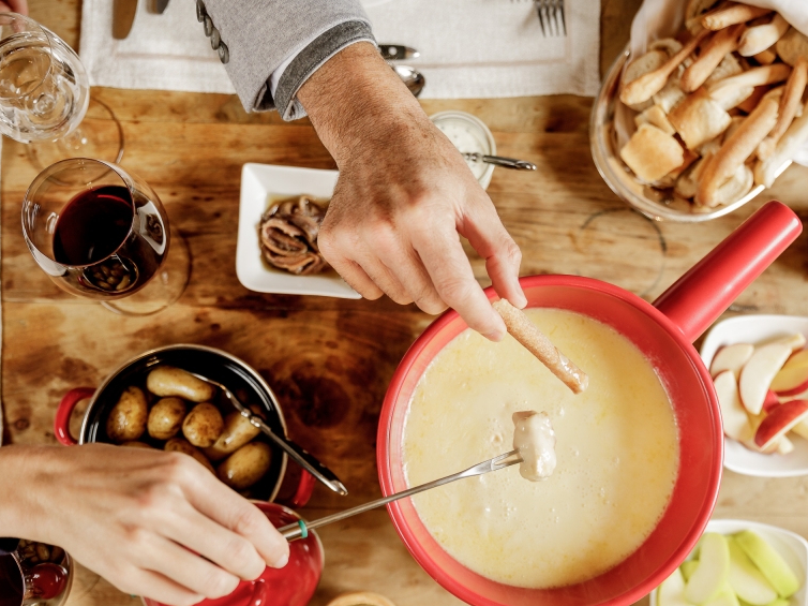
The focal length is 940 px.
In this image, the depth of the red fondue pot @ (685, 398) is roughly 65 centimetres.
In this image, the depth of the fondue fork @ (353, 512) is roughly 57 centimetres.
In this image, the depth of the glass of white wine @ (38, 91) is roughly 70 centimetres.
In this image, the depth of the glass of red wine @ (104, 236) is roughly 65 centimetres.
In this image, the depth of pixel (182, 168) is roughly 75 centimetres.
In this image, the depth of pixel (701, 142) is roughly 69 centimetres.
